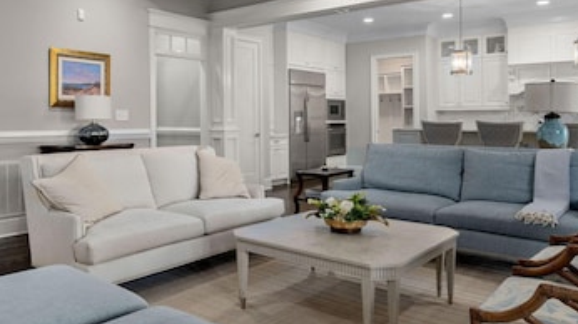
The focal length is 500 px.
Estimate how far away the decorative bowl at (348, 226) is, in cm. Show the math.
Endpoints: (325, 222), (367, 223)
True span ~ 24.7 cm
Span in the image = sqrt((367 - 325)**2 + (223 - 222)**2) = 42 px
Distance from the camera = focal length * true span / span in the image = 500 * 24.7 / 42 = 294.0 cm
